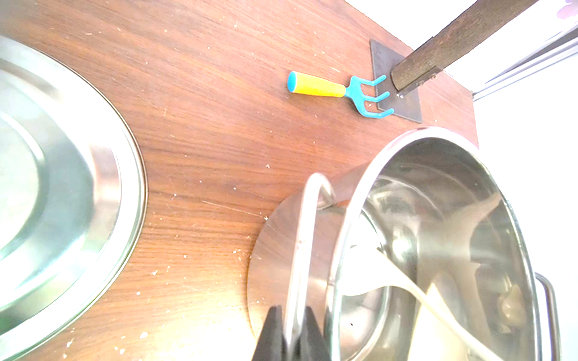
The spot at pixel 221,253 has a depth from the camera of 24 centimeters.
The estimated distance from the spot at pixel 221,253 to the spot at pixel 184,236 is 5 centimeters.
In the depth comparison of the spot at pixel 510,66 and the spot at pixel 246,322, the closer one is the spot at pixel 246,322.
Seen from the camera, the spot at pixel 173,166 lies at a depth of 23 centimeters.
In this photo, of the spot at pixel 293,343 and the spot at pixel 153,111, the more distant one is the spot at pixel 153,111.
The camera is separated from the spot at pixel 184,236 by 23 centimeters.
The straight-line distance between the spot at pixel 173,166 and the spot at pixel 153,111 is 6 centimeters.
